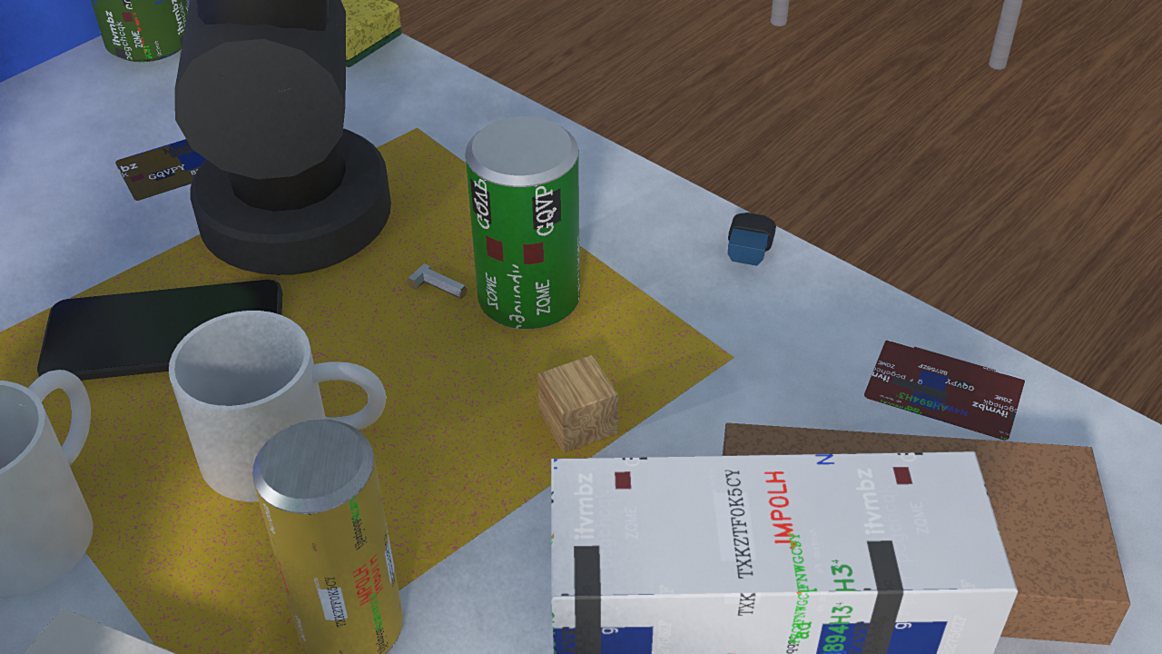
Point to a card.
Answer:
(946, 389)

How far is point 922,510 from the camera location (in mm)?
467

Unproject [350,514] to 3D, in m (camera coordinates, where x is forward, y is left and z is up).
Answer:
(0.562, 0.100, -0.082)

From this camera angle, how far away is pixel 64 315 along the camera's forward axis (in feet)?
2.679

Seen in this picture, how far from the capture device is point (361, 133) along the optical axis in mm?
970

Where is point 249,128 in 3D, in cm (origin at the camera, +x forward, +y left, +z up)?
(78.1, 20.1, 12.0)

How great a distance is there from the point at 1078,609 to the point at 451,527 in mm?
324

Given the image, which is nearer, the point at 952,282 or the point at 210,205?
the point at 210,205

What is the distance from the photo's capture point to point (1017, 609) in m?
0.636

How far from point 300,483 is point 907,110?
1.710m

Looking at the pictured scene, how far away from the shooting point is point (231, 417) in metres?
0.670

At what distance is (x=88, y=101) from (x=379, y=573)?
1.872ft

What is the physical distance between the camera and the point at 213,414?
67.0 centimetres

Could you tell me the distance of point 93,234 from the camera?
887mm

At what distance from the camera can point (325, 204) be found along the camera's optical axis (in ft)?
2.795

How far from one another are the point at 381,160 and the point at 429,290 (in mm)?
109

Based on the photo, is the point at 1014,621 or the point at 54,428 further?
the point at 54,428

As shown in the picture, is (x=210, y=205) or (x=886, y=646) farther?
(x=210, y=205)

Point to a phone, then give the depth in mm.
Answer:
(141, 326), 809 mm
